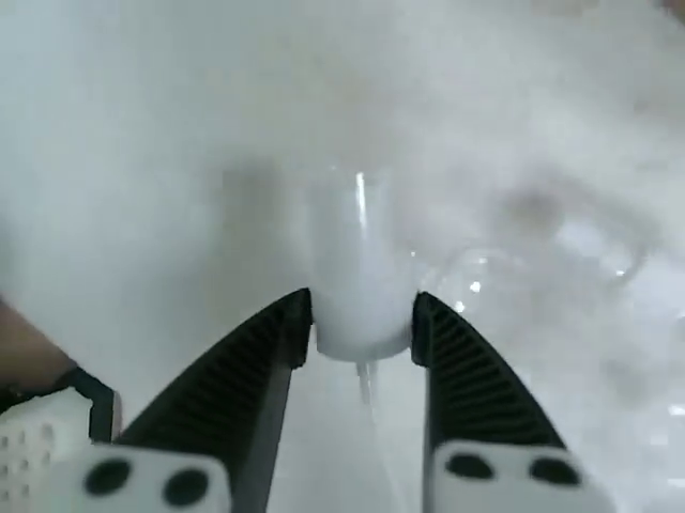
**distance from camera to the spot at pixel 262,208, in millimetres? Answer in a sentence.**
It's about 147 millimetres away.

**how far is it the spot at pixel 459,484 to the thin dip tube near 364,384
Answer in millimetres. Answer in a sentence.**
I get 85 millimetres.

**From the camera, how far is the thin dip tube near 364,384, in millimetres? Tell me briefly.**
158 millimetres or so.

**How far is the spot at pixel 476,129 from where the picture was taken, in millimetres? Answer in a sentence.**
I'd estimate 134 millimetres.

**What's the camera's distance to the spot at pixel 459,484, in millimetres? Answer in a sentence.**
It's about 74 millimetres away.

